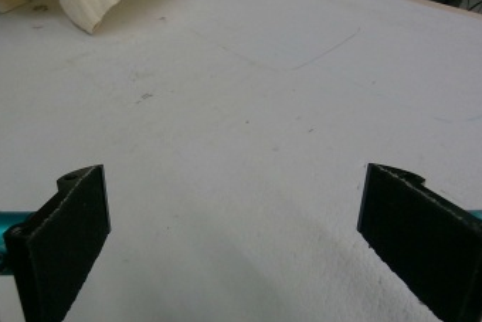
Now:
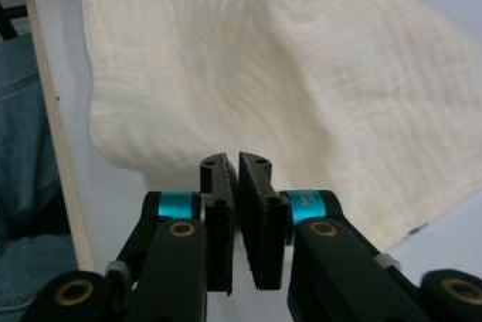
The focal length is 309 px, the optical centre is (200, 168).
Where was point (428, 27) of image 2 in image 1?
[256, 62]
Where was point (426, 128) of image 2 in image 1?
[269, 136]
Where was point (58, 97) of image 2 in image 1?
out of view
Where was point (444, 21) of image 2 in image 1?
[267, 56]
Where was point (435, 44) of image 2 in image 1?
[264, 73]
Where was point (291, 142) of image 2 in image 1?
[158, 176]
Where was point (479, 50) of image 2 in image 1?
[296, 71]
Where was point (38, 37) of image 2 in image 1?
out of view
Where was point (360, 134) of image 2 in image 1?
[218, 153]
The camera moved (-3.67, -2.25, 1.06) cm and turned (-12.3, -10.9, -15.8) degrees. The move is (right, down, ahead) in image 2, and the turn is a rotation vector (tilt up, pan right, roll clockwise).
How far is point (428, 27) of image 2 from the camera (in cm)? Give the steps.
Same point in image 1: (256, 62)
Lens distortion: small
Without the rotation = (256, 62) rotated by (12.3, 10.9, 15.8) degrees = (371, 3)
Shift in x = 371 - 428 = -57 px
Pixels from centre = 371 - 200 = 171 px
Depth = (focal length * move right - pixels from centre * move ahead) / shift = (309 * (-3.67) - 171 * 1.06) / (-57) = (-1134.03 - 181.26) / (-57) = -1315.29 / (-57) = 23.1 cm
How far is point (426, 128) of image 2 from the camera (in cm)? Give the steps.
Same point in image 1: (269, 136)
Lens distortion: small
Without the rotation = (269, 136) rotated by (12.3, 10.9, 15.8) degrees = (355, 94)
Shift in x = 355 - 426 = -71 px
Pixels from centre = 355 - 200 = 155 px
Depth = (focal length * move right - pixels from centre * move ahead) / shift = (309 * (-3.67) - 155 * 1.06) / (-71) = (-1134.03 - 164.3) / (-71) = -1298.33 / (-71) = 18.3 cm
